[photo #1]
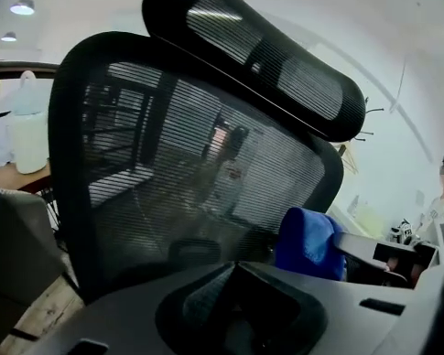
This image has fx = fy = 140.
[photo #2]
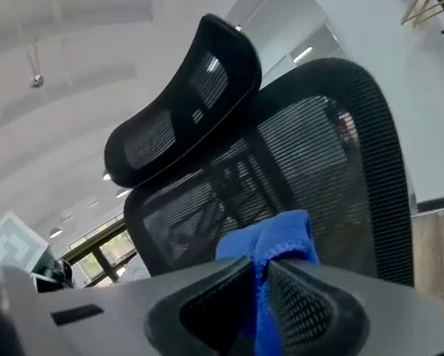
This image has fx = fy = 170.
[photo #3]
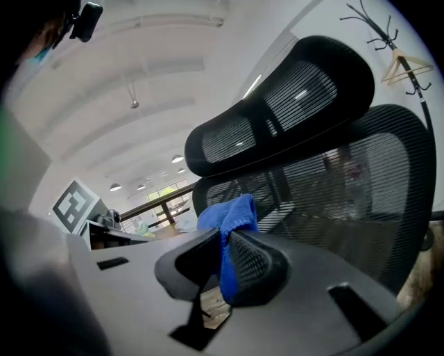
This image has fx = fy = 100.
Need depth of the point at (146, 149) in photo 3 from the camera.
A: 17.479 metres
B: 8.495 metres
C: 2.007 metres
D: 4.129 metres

D: 4.129 metres

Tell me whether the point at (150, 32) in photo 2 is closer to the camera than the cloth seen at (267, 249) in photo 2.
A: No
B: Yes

A: No

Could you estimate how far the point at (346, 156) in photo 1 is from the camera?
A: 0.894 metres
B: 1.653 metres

A: 0.894 metres

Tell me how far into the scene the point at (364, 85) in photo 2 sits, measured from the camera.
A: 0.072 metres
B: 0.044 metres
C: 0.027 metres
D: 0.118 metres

D: 0.118 metres

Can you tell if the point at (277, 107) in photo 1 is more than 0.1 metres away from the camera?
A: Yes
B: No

A: Yes

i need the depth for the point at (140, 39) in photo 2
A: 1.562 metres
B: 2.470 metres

B: 2.470 metres

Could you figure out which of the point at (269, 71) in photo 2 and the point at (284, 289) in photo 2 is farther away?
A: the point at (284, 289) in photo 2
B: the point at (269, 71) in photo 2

B: the point at (269, 71) in photo 2

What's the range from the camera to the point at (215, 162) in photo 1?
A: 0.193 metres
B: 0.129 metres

A: 0.193 metres

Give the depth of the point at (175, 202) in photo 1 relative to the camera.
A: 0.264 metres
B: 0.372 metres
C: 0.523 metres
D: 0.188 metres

D: 0.188 metres

